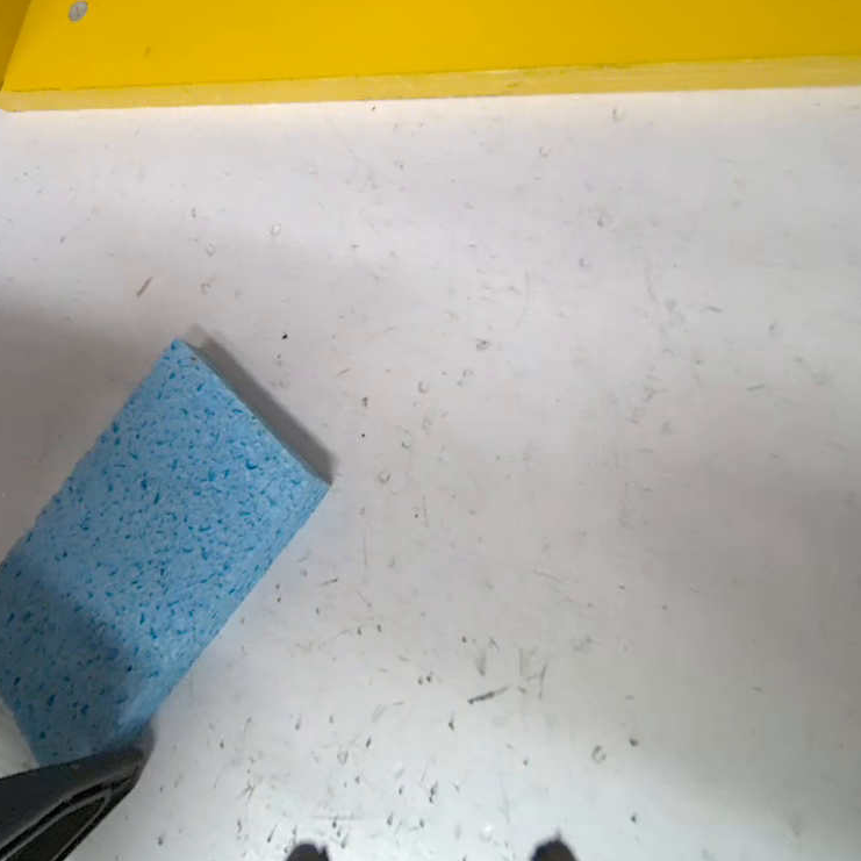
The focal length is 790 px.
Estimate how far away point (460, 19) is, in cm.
26.0
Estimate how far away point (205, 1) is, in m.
0.30
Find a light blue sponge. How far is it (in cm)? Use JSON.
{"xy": [170, 518], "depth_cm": 24.4}
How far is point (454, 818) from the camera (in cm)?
20.8
